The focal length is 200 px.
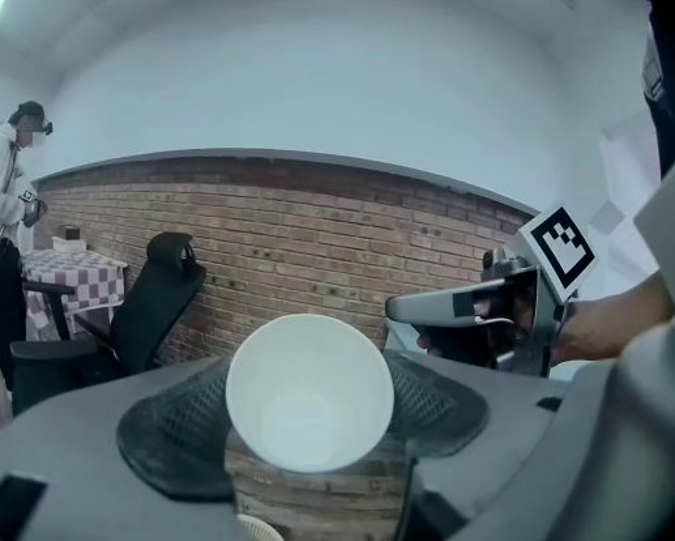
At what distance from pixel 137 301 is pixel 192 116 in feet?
3.056

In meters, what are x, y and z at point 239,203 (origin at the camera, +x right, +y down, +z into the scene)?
(-0.471, -0.328, 0.848)

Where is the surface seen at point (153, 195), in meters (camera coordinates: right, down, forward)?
(-1.066, -0.436, 0.809)

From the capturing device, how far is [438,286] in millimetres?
944

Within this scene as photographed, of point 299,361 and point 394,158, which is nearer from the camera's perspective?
point 299,361

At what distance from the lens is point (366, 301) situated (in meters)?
0.935

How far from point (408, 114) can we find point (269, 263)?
92.6 cm

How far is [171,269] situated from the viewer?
0.625 meters

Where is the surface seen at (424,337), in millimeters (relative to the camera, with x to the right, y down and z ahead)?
(90, 69, 194)

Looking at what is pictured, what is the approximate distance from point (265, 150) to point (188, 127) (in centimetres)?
45.8

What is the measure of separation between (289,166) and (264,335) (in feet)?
3.070

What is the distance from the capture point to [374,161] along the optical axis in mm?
736

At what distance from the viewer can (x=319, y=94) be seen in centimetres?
67.6

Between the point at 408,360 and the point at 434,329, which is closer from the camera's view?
the point at 408,360

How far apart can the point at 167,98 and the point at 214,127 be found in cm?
46.5

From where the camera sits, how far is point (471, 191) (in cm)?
82.1

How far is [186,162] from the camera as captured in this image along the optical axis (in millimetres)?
799

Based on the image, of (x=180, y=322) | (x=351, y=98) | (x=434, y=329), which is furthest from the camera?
(x=180, y=322)

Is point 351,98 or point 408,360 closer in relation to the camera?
point 408,360

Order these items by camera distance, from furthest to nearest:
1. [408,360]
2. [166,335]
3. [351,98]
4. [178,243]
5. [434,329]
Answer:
1. [351,98]
2. [178,243]
3. [166,335]
4. [434,329]
5. [408,360]

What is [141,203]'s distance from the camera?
0.808 meters

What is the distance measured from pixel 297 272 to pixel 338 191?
42.4 centimetres

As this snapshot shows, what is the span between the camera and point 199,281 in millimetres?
614
